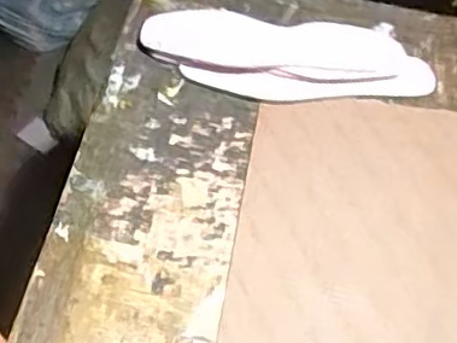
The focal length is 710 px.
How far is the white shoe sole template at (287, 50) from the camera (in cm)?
70.9
